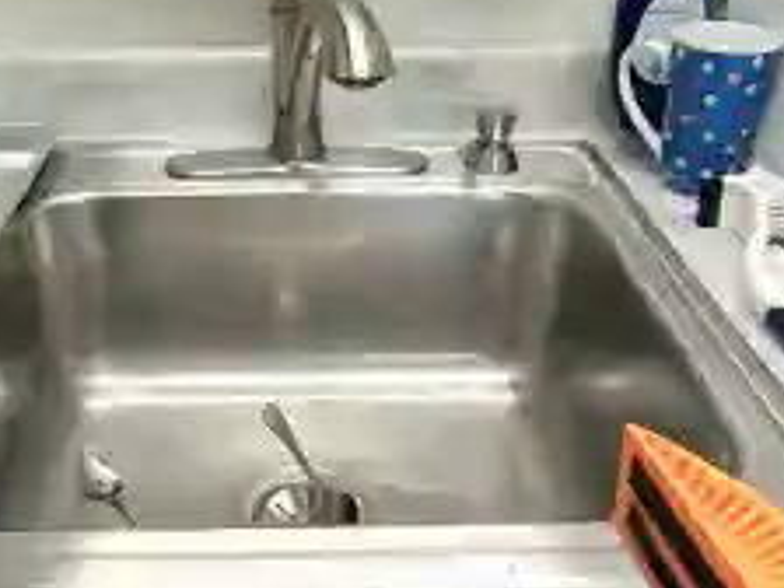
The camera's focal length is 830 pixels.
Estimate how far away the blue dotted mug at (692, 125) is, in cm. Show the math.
True size: about 13.7 cm
Edges: (672, 184), (728, 22)
Apparent size = sqrt((728 - 672)^2 + (184 - 22)^2) = 171 px
Distance from the camera = focal length * true size / apparent size = 830 * 13.7 / 171 = 66.5 cm
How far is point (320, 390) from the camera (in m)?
0.799
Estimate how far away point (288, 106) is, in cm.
73.0
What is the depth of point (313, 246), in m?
0.762
